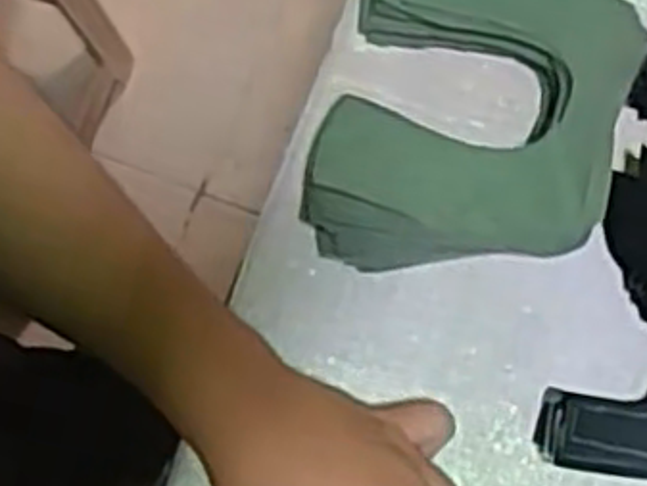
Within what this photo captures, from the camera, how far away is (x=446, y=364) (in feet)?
1.831

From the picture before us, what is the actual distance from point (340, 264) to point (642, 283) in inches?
5.59

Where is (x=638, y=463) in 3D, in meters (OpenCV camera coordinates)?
(0.139, 0.097, 0.519)

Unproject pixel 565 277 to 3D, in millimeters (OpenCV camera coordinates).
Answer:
(115, 16, 565)

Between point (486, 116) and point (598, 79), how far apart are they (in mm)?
69

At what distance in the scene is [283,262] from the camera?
57.6 centimetres

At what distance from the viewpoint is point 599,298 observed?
1.842 ft

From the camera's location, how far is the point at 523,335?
560 millimetres

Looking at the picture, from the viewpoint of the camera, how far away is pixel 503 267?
0.568 meters

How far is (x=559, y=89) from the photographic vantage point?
0.551 metres

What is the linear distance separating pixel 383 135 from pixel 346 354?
10.3 cm

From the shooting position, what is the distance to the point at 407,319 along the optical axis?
56.5 centimetres

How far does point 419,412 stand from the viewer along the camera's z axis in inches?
20.17

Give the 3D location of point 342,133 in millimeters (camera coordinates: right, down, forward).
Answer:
(9, -48, 535)

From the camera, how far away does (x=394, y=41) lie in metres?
0.602
